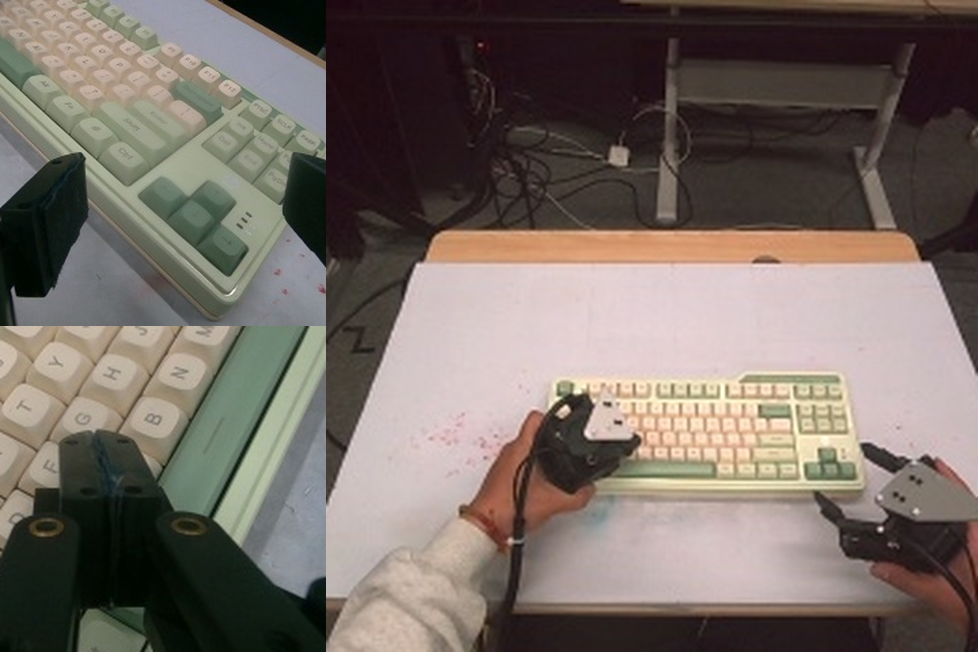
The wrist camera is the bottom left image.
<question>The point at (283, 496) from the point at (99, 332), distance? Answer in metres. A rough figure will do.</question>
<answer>0.08 m or so.</answer>
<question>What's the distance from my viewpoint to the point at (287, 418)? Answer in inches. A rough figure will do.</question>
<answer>Close to 5 in.</answer>
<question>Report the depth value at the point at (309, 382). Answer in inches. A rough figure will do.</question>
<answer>Around 6 in.</answer>
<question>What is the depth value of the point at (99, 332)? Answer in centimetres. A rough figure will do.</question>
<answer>It's roughly 14 cm from the lens.</answer>
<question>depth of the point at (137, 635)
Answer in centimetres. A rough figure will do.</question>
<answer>That's 11 cm.</answer>
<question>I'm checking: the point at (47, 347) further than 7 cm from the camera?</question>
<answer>yes</answer>
